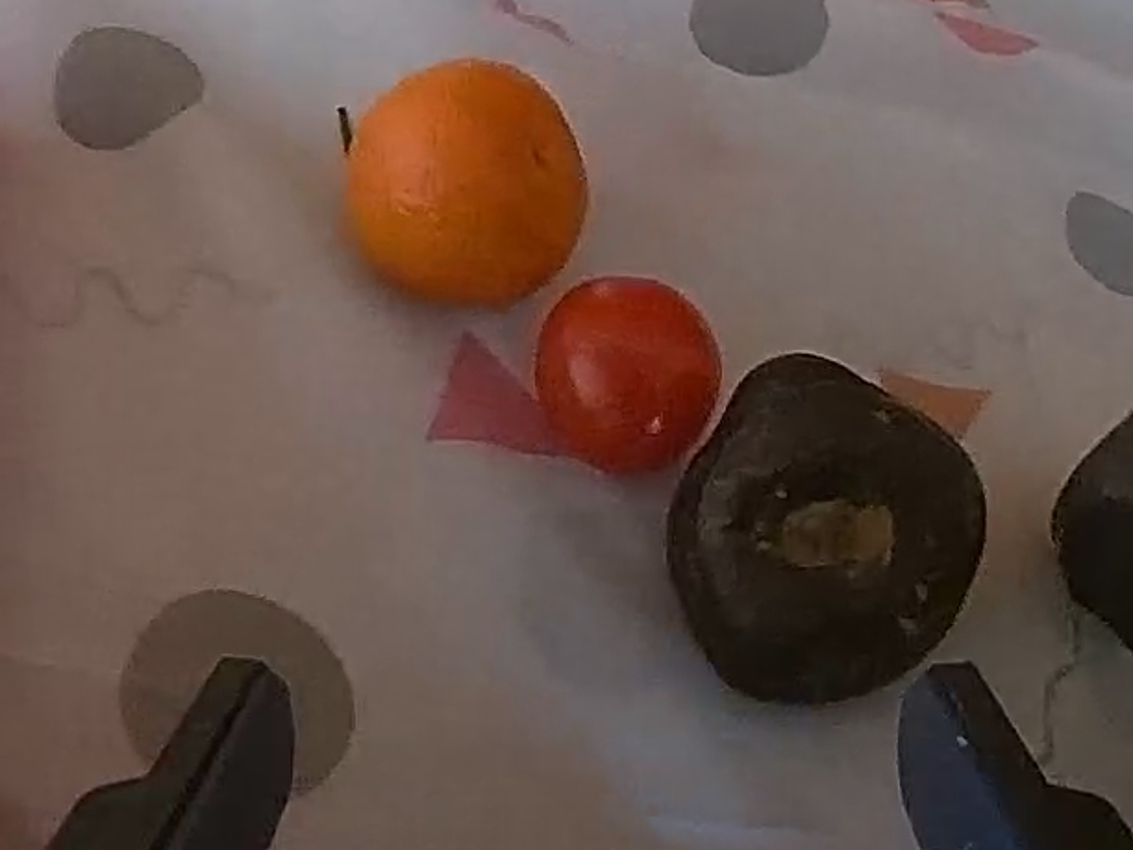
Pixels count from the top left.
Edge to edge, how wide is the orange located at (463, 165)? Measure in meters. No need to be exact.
0.04 m
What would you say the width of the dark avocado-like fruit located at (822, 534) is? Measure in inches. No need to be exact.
2 in
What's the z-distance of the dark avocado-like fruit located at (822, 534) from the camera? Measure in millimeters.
155 mm
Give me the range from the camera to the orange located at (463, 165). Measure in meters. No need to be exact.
0.17 m
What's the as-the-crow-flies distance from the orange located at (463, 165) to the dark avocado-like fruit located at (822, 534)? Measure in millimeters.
75 mm
